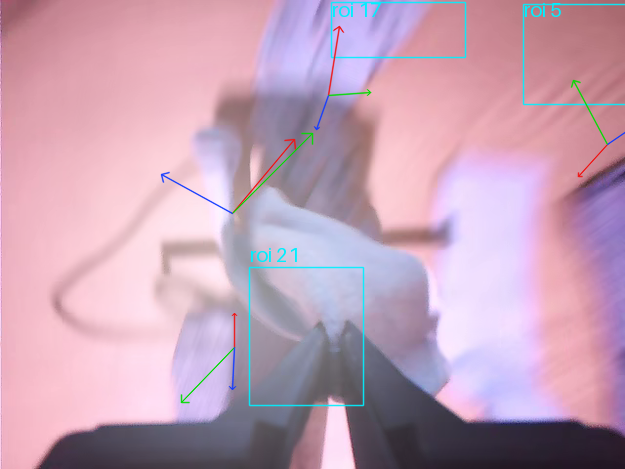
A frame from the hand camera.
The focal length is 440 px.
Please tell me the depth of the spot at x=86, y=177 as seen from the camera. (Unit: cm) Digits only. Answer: 31.8
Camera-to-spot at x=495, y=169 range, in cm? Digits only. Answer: 34.5
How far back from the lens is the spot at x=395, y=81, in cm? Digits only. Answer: 34.6
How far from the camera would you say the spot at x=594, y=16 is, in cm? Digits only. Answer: 36.5
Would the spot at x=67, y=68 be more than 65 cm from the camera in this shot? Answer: no
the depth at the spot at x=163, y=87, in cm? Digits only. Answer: 33.0
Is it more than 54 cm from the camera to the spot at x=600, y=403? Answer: no
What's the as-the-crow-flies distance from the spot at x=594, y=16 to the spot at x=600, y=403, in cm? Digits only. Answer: 30.9
